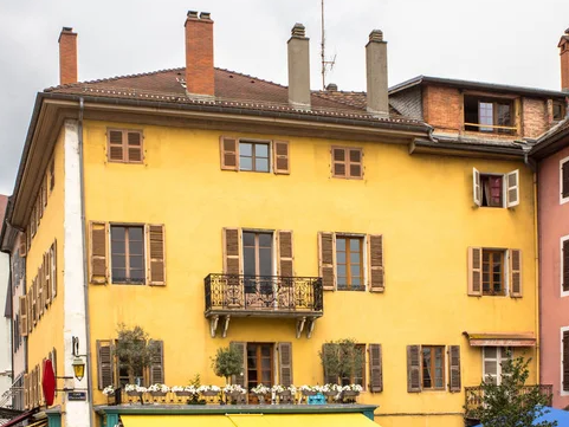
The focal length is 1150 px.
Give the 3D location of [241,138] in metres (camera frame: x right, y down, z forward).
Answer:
(-1.02, -1.78, 27.50)

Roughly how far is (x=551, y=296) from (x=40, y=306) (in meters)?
13.5

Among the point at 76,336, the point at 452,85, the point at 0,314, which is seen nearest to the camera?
the point at 76,336

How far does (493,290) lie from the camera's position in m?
29.5

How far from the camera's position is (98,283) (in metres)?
25.7

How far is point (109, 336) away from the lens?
25.7m

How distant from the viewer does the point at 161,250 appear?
26275 millimetres

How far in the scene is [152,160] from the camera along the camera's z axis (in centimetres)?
2663

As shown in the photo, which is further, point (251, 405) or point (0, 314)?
point (0, 314)

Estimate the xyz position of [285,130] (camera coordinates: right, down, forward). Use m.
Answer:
(0.03, -2.00, 27.81)

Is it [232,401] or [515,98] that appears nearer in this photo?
[232,401]

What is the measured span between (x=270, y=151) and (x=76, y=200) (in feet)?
16.1

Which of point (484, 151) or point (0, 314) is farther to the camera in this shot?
point (0, 314)

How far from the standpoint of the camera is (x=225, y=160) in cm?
2727

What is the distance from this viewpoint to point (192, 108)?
87.0ft

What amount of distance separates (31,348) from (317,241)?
36.8ft

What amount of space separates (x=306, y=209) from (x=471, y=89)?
232 inches

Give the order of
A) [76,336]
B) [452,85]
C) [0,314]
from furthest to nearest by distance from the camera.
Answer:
[0,314], [452,85], [76,336]

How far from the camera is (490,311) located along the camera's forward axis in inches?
1149

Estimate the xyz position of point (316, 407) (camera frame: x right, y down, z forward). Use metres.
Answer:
(0.73, 4.42, 26.19)

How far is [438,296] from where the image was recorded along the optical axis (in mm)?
28865

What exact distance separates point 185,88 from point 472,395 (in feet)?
34.3

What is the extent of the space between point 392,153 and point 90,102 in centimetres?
781
